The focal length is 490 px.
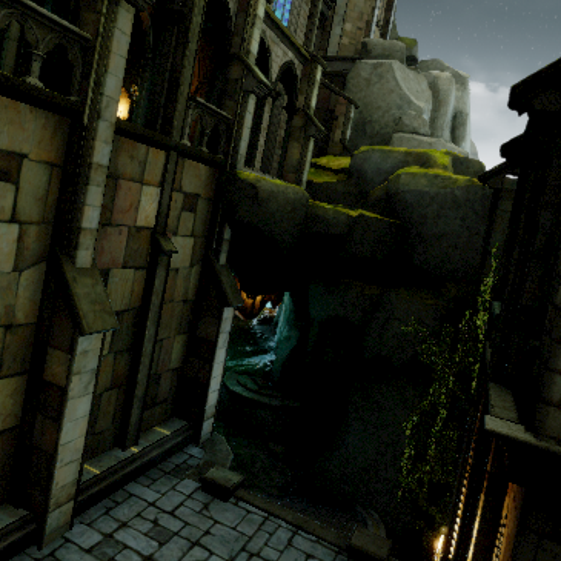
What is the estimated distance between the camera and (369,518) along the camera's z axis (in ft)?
48.9

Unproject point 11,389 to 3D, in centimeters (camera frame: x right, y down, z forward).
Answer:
(-532, 211, 961)

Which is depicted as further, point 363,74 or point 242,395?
point 363,74

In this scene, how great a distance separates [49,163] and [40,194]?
62 cm

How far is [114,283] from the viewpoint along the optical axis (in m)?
11.7

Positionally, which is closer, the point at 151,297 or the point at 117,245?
the point at 117,245

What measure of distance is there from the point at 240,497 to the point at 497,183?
36.6 ft

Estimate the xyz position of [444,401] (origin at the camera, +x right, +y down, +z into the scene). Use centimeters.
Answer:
(491, 358, 1557)

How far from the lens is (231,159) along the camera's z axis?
1480 cm

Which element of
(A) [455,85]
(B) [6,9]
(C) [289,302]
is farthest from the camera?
(A) [455,85]

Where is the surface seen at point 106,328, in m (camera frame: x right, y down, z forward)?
(-3.51, 0.92, 9.80)

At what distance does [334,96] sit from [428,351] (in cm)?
1775

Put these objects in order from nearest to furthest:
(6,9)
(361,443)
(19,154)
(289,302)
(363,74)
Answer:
1. (6,9)
2. (19,154)
3. (361,443)
4. (289,302)
5. (363,74)

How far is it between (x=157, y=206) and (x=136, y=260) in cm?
151

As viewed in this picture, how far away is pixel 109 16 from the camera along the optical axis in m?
9.07

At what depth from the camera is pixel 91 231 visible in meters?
9.86

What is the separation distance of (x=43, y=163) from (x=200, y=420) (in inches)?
371

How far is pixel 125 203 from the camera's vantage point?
1135 cm

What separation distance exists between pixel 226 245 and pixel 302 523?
7.90 m

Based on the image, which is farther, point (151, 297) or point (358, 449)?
point (358, 449)

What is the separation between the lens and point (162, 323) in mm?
14011

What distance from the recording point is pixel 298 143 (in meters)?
20.2

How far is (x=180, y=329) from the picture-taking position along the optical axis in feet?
49.3
